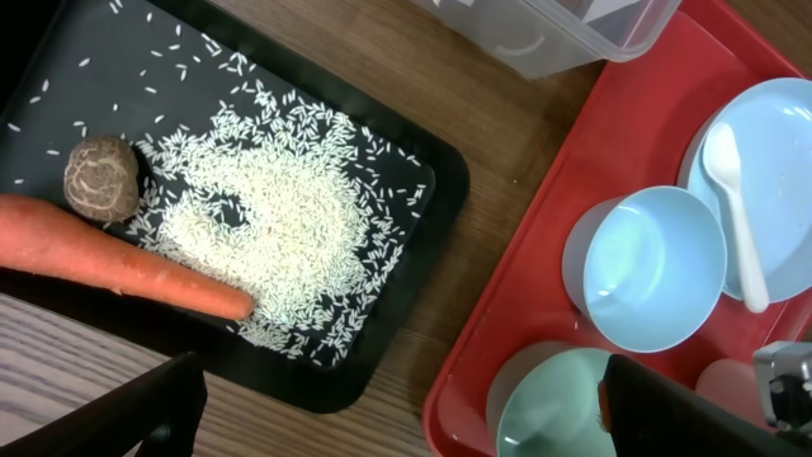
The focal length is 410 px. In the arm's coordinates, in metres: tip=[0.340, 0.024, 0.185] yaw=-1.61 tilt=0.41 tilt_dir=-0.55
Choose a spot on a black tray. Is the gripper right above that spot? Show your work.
Black tray: pixel (322, 391)
Going straight down, the gripper lands at: (346, 251)
Offset right in the picture ~ -0.017 m
Offset up in the picture ~ -0.096 m
Picture right, in the arm's axes = (cos(yaw), sin(yaw)) = (cos(-1.61), sin(-1.61)) = (-0.039, -0.999)
Picture up, in the arm's axes = (-sin(yaw), cos(yaw)) = (0.999, -0.039)
Move = offset right * picture right + offset up * picture up = -0.017 * (-0.039, -0.999) + (-0.096) * (0.999, -0.039) = (-0.095, 0.021) m
Target = tip + move = (0.340, 0.024) + (-0.095, 0.021) = (0.245, 0.045) m
Distance to move = sqrt((-0.095)**2 + 0.021**2) = 0.097 m
Lined up (within 0.02 m)? 0.097 >= 0.02, so no
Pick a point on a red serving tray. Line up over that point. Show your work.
Red serving tray: pixel (657, 94)
Going straight down, the gripper lands at: (346, 251)
Offset right in the picture ~ 0.244 m
Offset up in the picture ~ 0.120 m
Picture right, in the arm's axes = (cos(yaw), sin(yaw)) = (cos(-1.61), sin(-1.61)) = (-0.039, -0.999)
Picture up, in the arm's axes = (-sin(yaw), cos(yaw)) = (0.999, -0.039)
Move = offset right * picture right + offset up * picture up = 0.244 * (-0.039, -0.999) + 0.120 * (0.999, -0.039) = (0.110, -0.248) m
Target = tip + move = (0.340, 0.024) + (0.110, -0.248) = (0.450, -0.224) m
Distance to move = sqrt(0.110**2 + (-0.248)**2) = 0.271 m
Lined up to begin with (within 0.02 m)? 0.271 >= 0.02, so no
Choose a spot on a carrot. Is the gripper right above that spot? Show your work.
Carrot: pixel (52, 246)
Going straight down, the gripper lands at: (346, 251)
Offset right in the picture ~ -0.159 m
Offset up in the picture ~ 0.011 m
Picture right, in the arm's axes = (cos(yaw), sin(yaw)) = (cos(-1.61), sin(-1.61)) = (-0.039, -0.999)
Picture up, in the arm's axes = (-sin(yaw), cos(yaw)) = (0.999, -0.039)
Move = offset right * picture right + offset up * picture up = -0.159 * (-0.039, -0.999) + 0.011 * (0.999, -0.039) = (0.017, 0.158) m
Target = tip + move = (0.340, 0.024) + (0.017, 0.158) = (0.357, 0.182) m
Distance to move = sqrt(0.017**2 + 0.158**2) = 0.159 m
Lined up (within 0.02 m)? 0.159 >= 0.02, so no
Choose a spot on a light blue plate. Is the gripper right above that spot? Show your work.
Light blue plate: pixel (768, 114)
Going straight down, the gripper lands at: (346, 251)
Offset right in the picture ~ 0.354 m
Offset up in the picture ~ 0.109 m
Picture right, in the arm's axes = (cos(yaw), sin(yaw)) = (cos(-1.61), sin(-1.61)) = (-0.039, -0.999)
Picture up, in the arm's axes = (-sin(yaw), cos(yaw)) = (0.999, -0.039)
Move = offset right * picture right + offset up * picture up = 0.354 * (-0.039, -0.999) + 0.109 * (0.999, -0.039) = (0.095, -0.358) m
Target = tip + move = (0.340, 0.024) + (0.095, -0.358) = (0.435, -0.334) m
Distance to move = sqrt(0.095**2 + (-0.358)**2) = 0.370 m
Lined up (within 0.02 m)? 0.370 >= 0.02, so no
